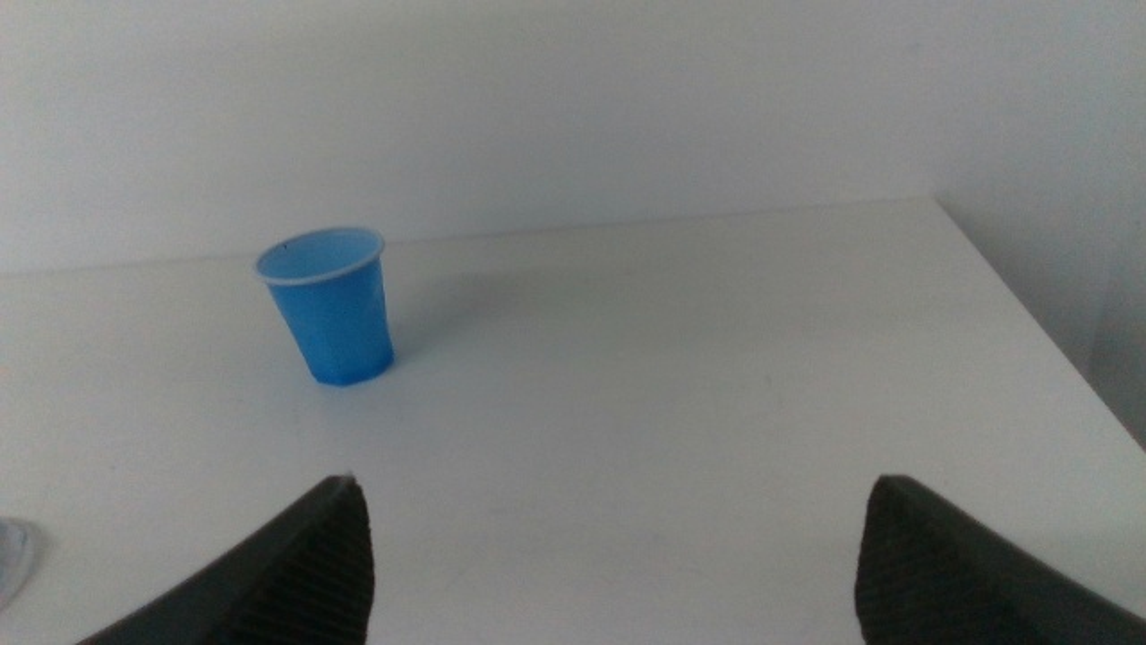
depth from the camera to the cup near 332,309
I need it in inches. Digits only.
17.4
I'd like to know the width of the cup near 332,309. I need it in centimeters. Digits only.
5.7
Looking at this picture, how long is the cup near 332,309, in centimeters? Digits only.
9.3
